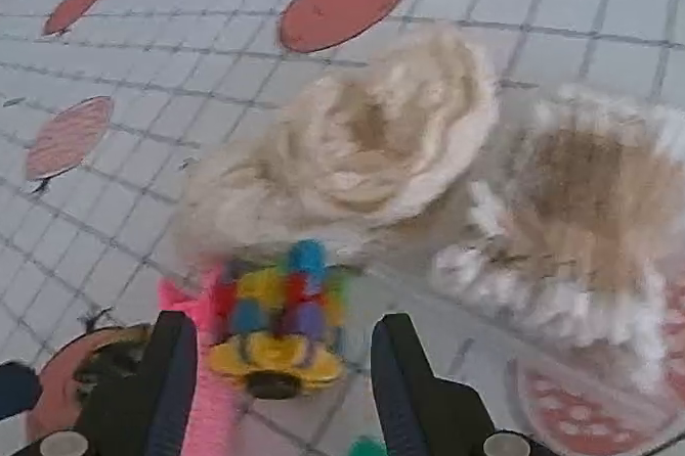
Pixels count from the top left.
The span of the colourful toy car located at <285, 312> from edge to edge is 3 centimetres.
The depth of the colourful toy car located at <285, 312> is 17 centimetres.
